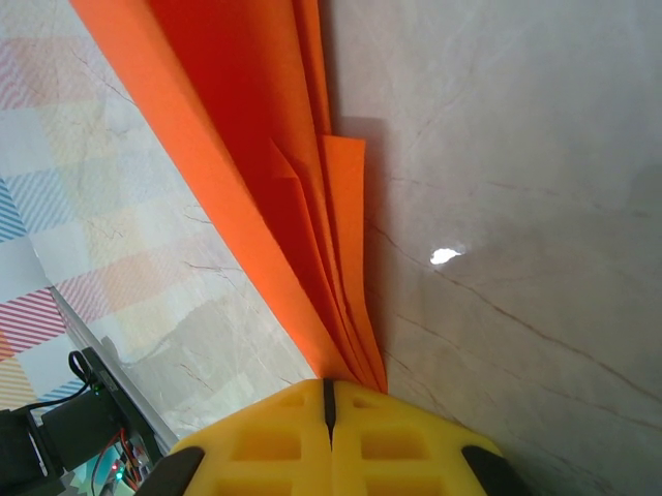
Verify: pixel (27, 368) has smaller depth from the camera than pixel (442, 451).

No

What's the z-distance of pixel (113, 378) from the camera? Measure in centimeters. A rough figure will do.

I'd say 41 centimetres.

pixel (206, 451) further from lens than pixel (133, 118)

No

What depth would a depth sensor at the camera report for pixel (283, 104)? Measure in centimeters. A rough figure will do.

It's roughly 6 centimetres from the lens.

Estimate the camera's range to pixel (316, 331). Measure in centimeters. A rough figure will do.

Estimated at 8 centimetres.

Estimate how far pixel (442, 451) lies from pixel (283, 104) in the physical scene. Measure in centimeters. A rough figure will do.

I get 6 centimetres.

